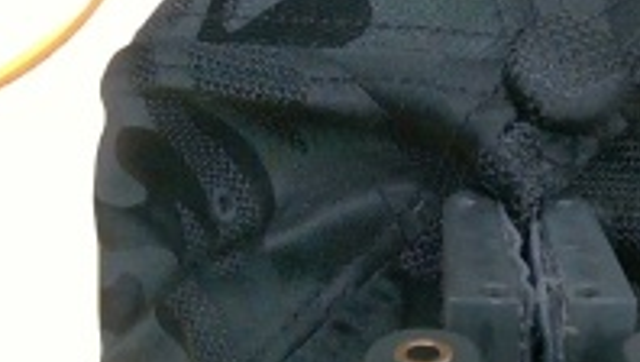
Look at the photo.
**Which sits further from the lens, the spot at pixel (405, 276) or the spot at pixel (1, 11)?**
the spot at pixel (1, 11)

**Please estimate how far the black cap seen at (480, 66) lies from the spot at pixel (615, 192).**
1.1 inches

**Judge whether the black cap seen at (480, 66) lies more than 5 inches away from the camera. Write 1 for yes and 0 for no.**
0

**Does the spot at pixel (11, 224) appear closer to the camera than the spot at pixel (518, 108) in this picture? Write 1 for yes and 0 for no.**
0

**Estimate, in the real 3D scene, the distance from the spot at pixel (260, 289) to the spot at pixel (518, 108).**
2.0 inches

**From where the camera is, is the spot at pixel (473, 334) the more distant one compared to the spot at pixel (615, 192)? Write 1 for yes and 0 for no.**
0

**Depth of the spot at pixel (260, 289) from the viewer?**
4.7 inches

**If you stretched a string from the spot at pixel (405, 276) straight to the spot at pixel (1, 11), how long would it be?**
8.5 inches

